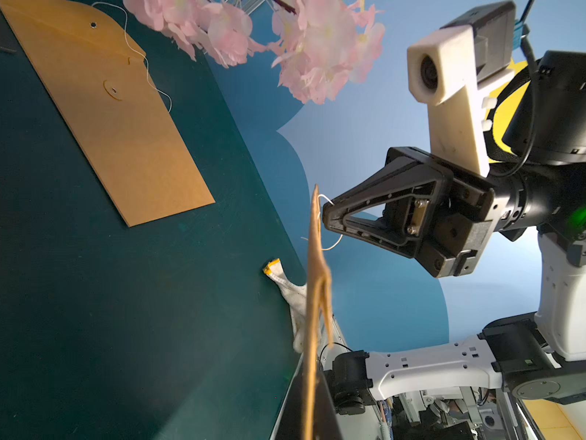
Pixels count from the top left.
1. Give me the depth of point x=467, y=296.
about 62.5 cm
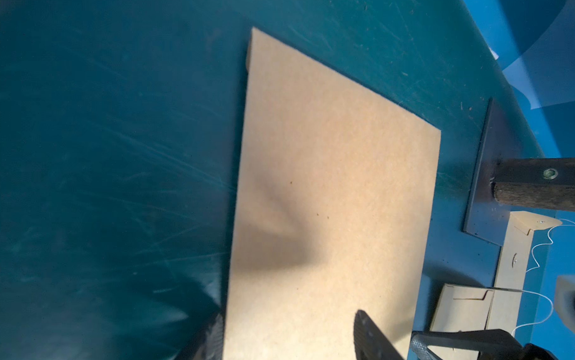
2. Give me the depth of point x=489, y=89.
about 22.7 cm
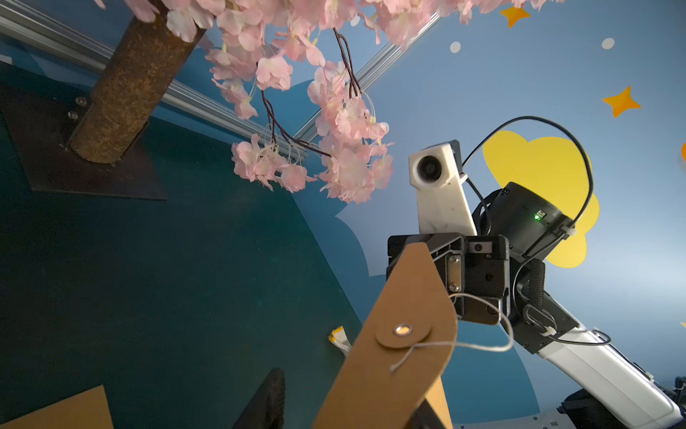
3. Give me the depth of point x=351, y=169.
about 25.4 cm
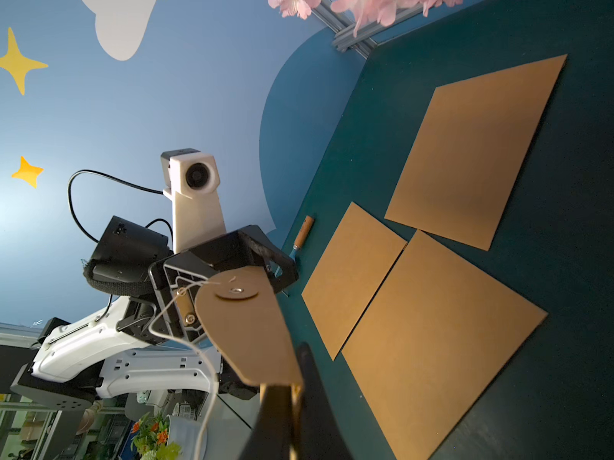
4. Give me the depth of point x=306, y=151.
about 76.0 cm
